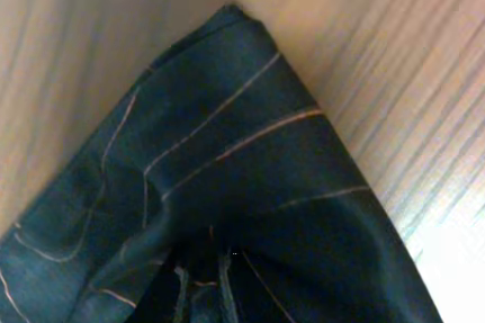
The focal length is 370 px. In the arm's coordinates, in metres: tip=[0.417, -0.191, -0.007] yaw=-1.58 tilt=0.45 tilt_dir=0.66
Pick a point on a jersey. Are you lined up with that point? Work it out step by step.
Jersey: at (228, 164)
Where the gripper would land: (203, 272)
Error right in the picture: about 0.007 m
Error up in the picture: about 0.028 m
Picture right, in the arm's axes = (cos(yaw), sin(yaw)) = (cos(-1.58), sin(-1.58)) = (-0.009, -1.000)
Picture up, in the arm's axes = (-sin(yaw), cos(yaw)) = (1.000, -0.009)
Move = error right * picture right + error up * picture up = 0.007 * (-0.009, -1.000) + 0.028 * (1.000, -0.009) = (0.028, -0.007) m
New position = tip + move = (0.417, -0.191) + (0.028, -0.007) = (0.445, -0.198) m
Length of the move = sqrt(0.028^2 + (-0.007)^2) = 0.029 m
Lined up (within 0.02 m)? 0.029 >= 0.02, so no
